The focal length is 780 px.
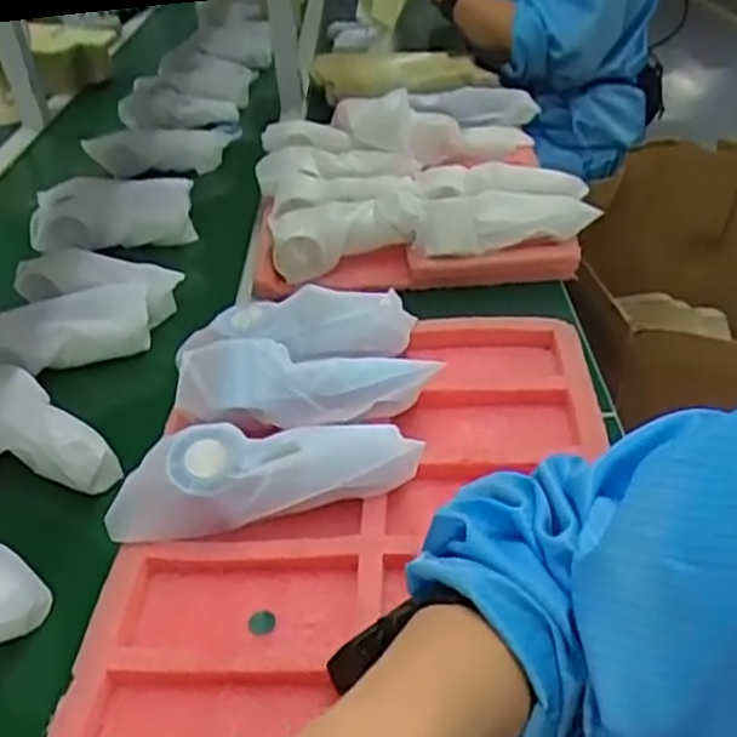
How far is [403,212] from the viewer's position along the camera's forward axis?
0.769 meters

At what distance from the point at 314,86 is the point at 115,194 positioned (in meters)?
0.489

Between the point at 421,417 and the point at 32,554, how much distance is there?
0.322m

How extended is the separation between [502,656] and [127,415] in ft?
1.649

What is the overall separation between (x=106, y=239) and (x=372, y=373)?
0.497 meters

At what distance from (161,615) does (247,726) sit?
94mm

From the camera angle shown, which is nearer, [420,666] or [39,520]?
[420,666]

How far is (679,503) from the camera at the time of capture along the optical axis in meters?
0.310

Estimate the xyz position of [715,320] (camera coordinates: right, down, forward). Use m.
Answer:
(0.669, -0.092, 1.511)

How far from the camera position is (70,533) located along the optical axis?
0.612 meters

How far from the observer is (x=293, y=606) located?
0.487 metres

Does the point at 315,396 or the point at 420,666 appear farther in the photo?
the point at 315,396

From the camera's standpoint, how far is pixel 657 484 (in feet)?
1.046

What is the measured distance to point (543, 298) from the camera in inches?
31.76

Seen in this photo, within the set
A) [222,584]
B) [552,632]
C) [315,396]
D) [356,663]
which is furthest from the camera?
[315,396]

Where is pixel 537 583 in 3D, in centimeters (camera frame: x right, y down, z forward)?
(7.6, 9.7, 35.5)

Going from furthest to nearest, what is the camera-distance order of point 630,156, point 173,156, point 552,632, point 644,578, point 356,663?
point 630,156
point 173,156
point 356,663
point 552,632
point 644,578

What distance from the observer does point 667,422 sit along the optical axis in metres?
0.400

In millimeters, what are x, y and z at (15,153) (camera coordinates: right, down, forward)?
(-574, -350, 1275)

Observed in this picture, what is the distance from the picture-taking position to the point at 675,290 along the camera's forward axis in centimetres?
148.0

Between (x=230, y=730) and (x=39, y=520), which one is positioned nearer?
(x=230, y=730)

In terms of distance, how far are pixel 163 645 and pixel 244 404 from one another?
0.182 meters

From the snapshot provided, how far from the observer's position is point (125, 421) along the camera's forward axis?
74.4 cm
